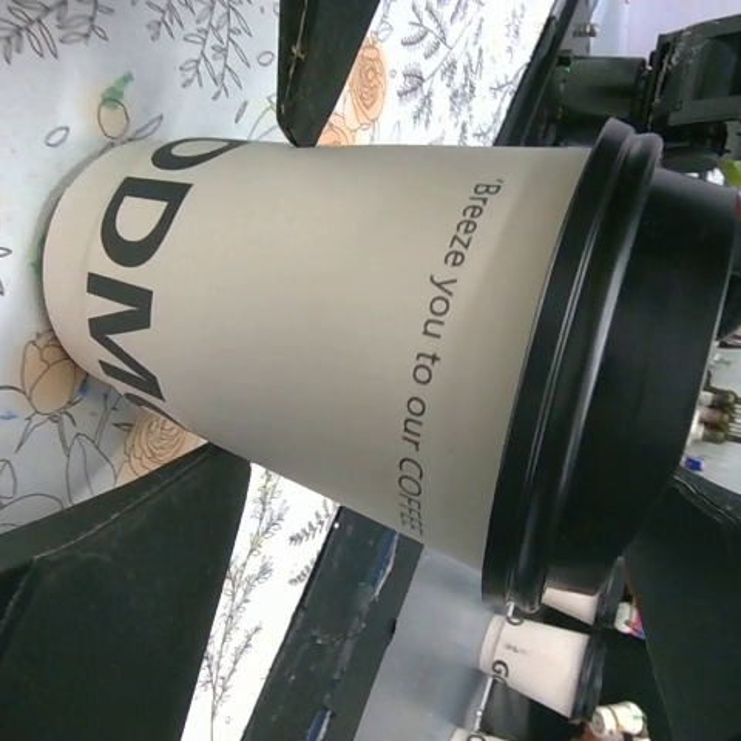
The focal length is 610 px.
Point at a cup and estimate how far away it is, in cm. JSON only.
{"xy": [553, 664], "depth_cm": 61.1}
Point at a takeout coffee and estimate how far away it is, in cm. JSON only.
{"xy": [385, 323], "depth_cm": 8.8}
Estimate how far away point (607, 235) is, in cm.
7.9
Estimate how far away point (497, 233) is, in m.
0.085
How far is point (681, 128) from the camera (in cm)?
38.2
